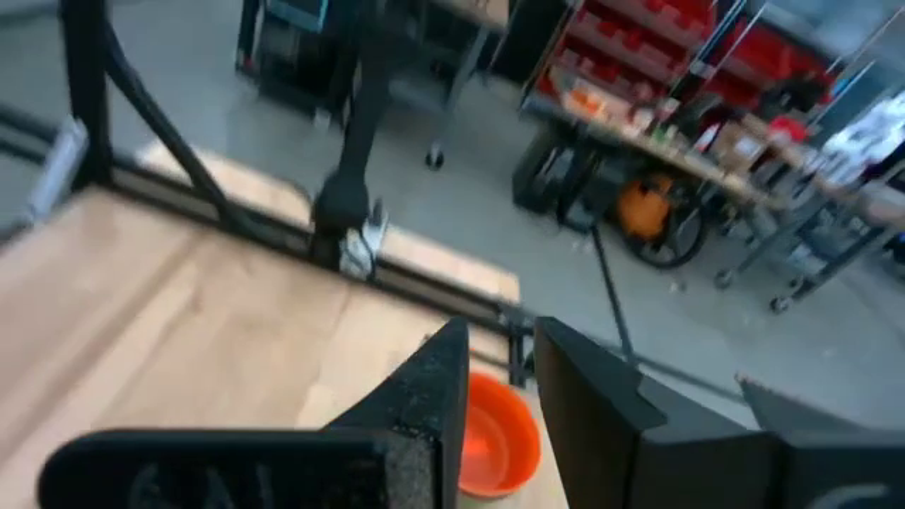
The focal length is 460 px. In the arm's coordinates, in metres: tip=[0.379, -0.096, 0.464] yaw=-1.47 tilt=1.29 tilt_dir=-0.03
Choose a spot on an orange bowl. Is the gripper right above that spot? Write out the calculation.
Orange bowl: pixel (494, 433)
Spot straight below the gripper: below the image
Gap right in the image ≈ 0.159 m
Gap up in the image ≈ 0.169 m
Image right, in the arm's axes = (cos(yaw), sin(yaw)) = (cos(-1.47), sin(-1.47)) = (0.101, -0.995)
Image up, in the arm's axes = (-sin(yaw), cos(yaw)) = (0.995, 0.101)
Move = gap right · image right + gap up · image up = 0.159 · (0.101, -0.995) + 0.169 · (0.995, 0.101) = (0.184, -0.141) m
New position = tip + move = (0.379, -0.096) + (0.184, -0.141) = (0.563, -0.237) m
Distance to move = √(0.184² + (-0.141)²) = 0.232 m
Lined up (within 0.02 m)? 0.232 ≥ 0.02, so no
